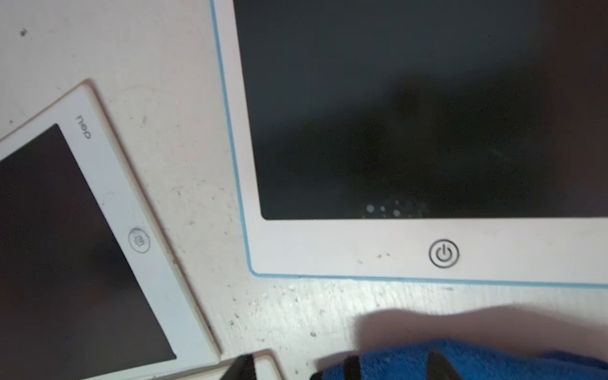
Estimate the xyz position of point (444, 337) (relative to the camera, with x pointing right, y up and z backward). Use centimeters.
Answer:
(7.0, -6.9, -15.0)

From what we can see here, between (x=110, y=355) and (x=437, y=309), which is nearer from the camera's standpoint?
(x=437, y=309)

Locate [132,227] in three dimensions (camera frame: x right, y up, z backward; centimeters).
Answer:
(-9.4, -2.0, -19.7)

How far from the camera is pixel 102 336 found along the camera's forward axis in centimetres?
22.7

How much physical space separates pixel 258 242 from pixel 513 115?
0.427 ft

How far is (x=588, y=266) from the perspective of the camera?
121mm

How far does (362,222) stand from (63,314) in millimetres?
210

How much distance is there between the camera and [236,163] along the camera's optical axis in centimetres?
16.4

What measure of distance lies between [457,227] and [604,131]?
66mm

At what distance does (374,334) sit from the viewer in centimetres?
16.3

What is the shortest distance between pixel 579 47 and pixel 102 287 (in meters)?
0.272

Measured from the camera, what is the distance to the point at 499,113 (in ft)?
0.394

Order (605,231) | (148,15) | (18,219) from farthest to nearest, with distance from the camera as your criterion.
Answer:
(18,219)
(148,15)
(605,231)

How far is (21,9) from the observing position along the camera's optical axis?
0.186m

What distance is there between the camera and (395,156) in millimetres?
138

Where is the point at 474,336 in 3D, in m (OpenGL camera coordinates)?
(0.084, -0.067, -0.145)

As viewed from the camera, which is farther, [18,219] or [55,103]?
[18,219]

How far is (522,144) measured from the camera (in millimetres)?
119

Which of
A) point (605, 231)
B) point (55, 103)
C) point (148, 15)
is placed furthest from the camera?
point (55, 103)

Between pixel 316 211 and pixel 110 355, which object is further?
pixel 110 355

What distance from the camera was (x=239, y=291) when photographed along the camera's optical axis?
7.25 inches

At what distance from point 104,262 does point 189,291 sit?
0.057 meters

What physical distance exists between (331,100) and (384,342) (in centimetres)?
11.7
